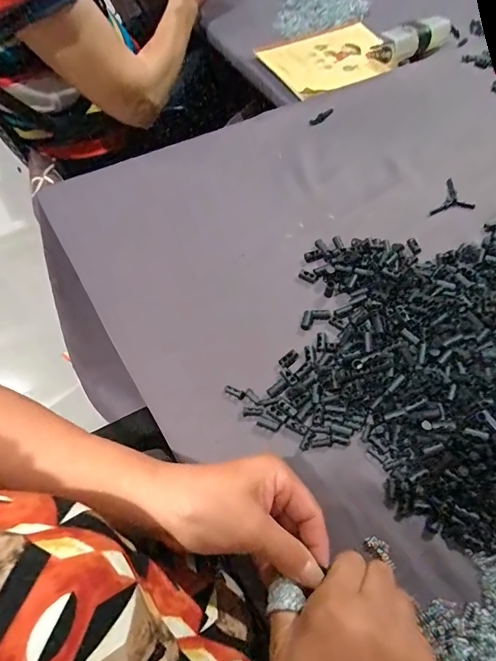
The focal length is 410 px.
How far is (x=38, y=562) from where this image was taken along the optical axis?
0.172 metres

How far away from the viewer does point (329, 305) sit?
0.422 meters

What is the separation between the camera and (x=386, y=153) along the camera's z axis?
54.1cm

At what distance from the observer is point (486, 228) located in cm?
48.2

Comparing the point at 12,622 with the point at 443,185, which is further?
the point at 443,185

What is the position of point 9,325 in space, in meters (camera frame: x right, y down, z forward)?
(-0.712, -0.012, 1.244)

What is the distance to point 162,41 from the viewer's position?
62.6 cm

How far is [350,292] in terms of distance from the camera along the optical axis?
1.376 feet

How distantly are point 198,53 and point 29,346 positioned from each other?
0.957 m

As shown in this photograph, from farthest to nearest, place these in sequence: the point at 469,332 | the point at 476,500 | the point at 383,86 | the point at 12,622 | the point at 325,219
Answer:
the point at 383,86
the point at 325,219
the point at 469,332
the point at 476,500
the point at 12,622

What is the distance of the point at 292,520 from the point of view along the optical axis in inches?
10.67

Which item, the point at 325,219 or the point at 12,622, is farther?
the point at 325,219

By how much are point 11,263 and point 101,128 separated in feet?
2.097

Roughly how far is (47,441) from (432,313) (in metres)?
0.341

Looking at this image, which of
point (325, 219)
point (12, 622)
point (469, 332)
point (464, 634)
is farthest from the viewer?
point (325, 219)

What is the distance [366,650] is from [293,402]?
7.30 inches

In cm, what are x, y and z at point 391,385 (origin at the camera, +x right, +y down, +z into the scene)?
(12.6, 4.9, 35.0)

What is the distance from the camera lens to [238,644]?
240 millimetres

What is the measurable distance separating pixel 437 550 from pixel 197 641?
0.193 metres

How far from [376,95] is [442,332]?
1.419ft

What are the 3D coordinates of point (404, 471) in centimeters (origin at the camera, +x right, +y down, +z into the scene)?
(12.9, 11.6, 32.4)

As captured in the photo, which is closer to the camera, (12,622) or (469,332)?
(12,622)

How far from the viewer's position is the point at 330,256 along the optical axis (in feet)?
1.440
